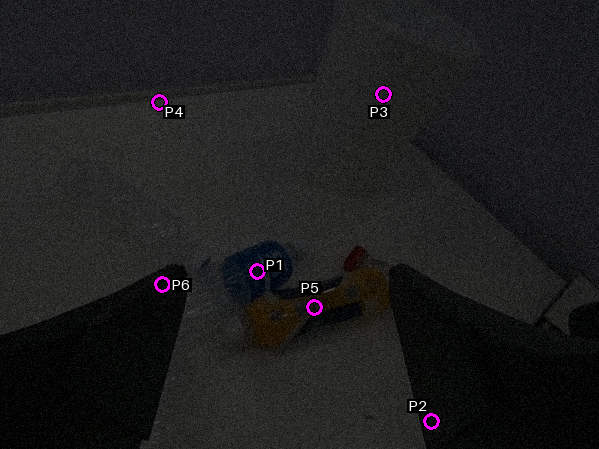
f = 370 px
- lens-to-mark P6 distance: 5 inches
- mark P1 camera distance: 17 inches
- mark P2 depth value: 4 inches
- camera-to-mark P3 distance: 19 inches
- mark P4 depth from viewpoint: 26 inches
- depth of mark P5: 17 inches
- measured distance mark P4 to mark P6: 24 inches
